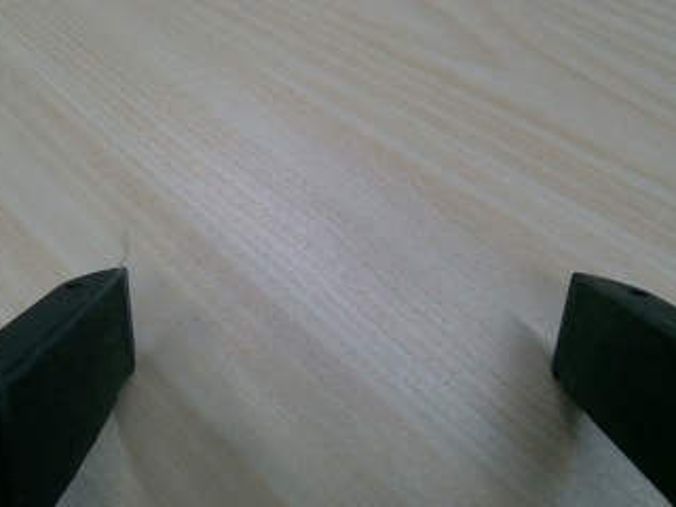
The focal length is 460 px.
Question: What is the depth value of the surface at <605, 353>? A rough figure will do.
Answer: 8 cm

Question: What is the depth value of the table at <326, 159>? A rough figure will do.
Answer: 12 cm

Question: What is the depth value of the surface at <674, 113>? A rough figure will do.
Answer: 14 cm

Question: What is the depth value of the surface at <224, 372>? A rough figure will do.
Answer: 10 cm

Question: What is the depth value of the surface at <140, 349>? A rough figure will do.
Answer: 10 cm

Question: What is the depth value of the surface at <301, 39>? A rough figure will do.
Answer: 15 cm

